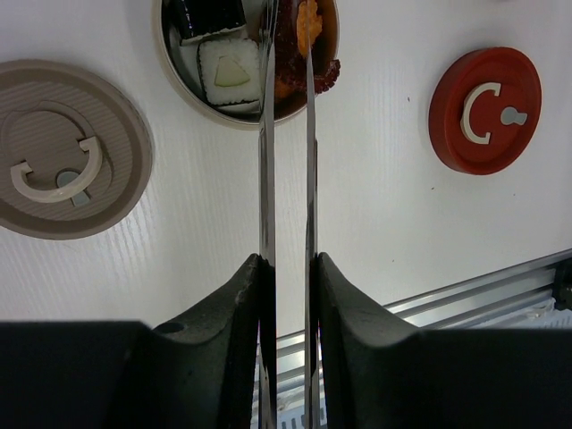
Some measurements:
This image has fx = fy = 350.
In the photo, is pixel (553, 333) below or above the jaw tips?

Below.

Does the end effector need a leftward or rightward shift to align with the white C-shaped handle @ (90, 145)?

Left.

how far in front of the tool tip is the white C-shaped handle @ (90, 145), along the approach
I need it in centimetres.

9.9 cm.

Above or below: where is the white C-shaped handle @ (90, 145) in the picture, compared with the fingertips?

Above.

